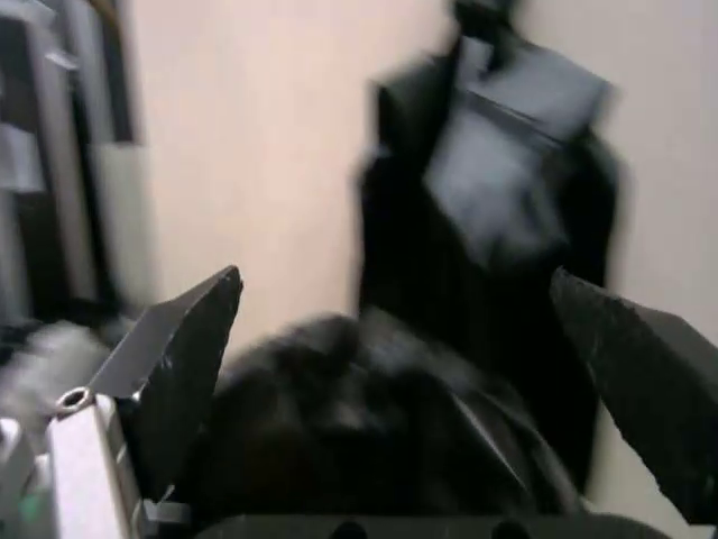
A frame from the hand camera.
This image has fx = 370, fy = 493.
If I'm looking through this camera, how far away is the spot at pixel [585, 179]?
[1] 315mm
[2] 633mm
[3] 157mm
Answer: [1]
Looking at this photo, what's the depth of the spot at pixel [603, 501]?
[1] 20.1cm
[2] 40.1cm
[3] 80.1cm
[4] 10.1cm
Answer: [2]
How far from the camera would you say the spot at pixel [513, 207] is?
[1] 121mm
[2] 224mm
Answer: [2]
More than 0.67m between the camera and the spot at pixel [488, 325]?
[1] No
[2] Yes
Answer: [1]
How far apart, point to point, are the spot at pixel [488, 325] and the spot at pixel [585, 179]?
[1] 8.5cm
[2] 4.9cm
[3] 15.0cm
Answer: [3]
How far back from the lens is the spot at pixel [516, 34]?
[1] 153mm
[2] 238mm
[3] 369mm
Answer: [3]
